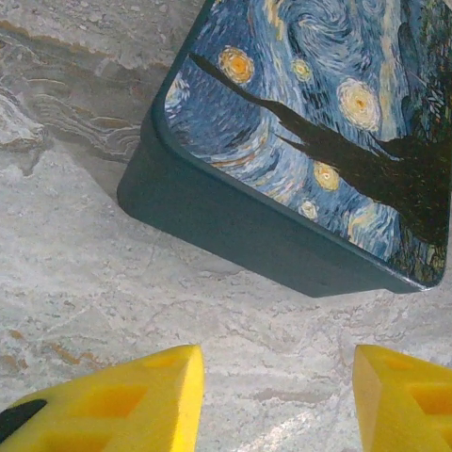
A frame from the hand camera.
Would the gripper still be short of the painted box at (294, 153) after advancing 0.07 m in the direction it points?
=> nope
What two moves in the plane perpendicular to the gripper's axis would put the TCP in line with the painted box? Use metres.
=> 0.007 m right and 0.039 m up in the gripper's frame.
